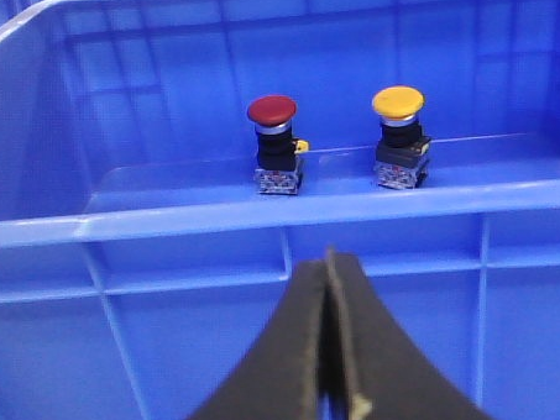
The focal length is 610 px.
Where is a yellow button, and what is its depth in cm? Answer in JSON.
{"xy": [399, 101], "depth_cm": 45.6}
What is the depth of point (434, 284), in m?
0.223
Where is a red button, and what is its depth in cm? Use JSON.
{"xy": [271, 110], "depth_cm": 47.3}
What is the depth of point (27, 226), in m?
0.215
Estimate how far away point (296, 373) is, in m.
0.075
